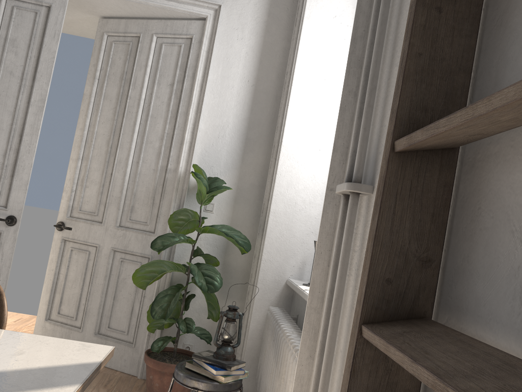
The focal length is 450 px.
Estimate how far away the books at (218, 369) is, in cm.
216.8
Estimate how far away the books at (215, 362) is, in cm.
216.8
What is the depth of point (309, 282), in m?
2.825
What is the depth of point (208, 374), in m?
2.161
